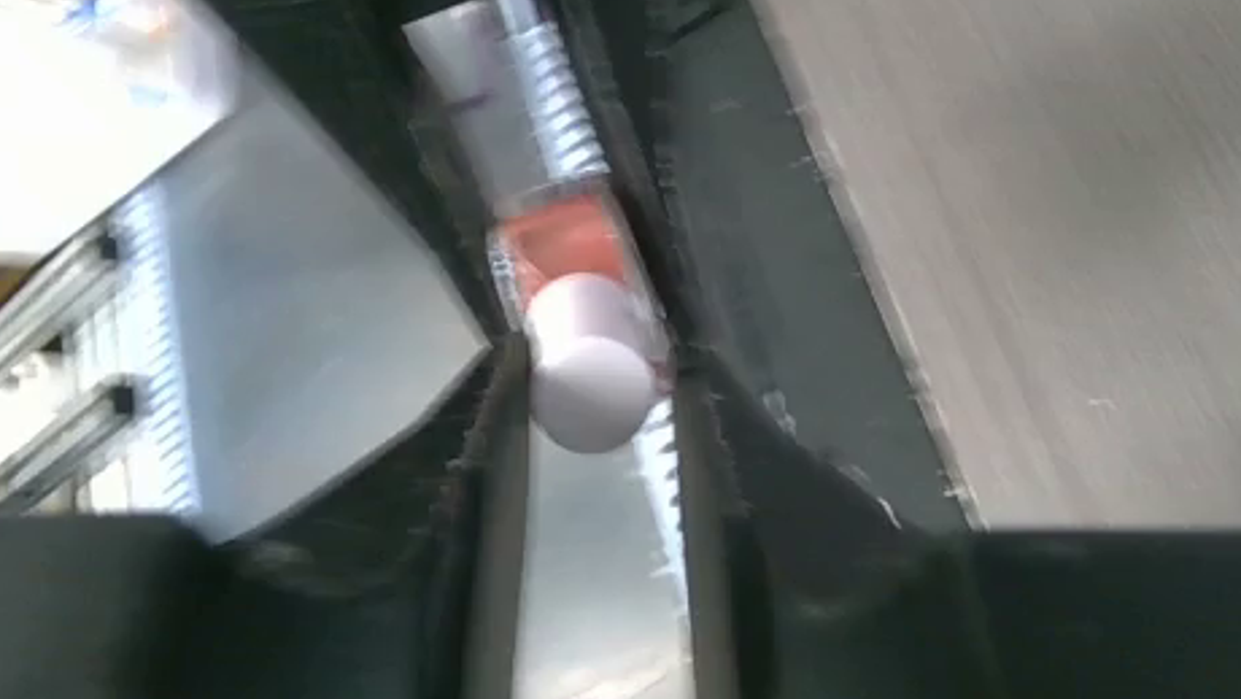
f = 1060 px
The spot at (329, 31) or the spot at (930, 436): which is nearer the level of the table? The spot at (930, 436) is lower.
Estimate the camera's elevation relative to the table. It's 38.8 centimeters up.
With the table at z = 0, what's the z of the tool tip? I'd estimate 26.8 centimeters.
